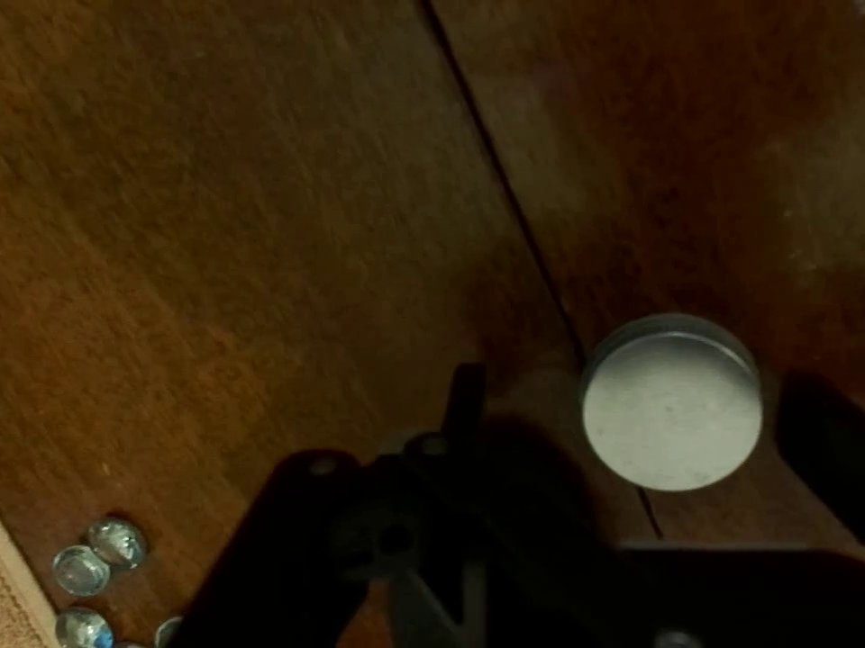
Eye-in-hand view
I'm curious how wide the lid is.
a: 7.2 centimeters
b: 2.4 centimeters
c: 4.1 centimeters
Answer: c
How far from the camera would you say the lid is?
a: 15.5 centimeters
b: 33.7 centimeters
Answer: a
